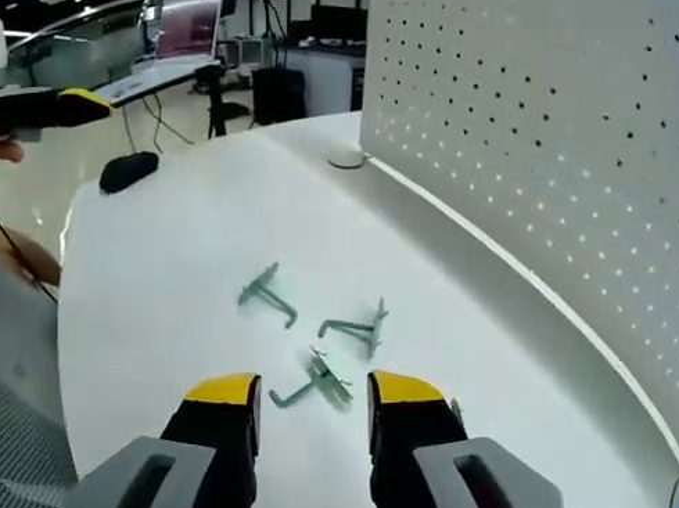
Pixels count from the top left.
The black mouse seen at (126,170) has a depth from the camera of 32.1 cm.
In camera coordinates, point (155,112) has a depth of 289.1 cm.
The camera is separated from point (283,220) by 29.7 cm.
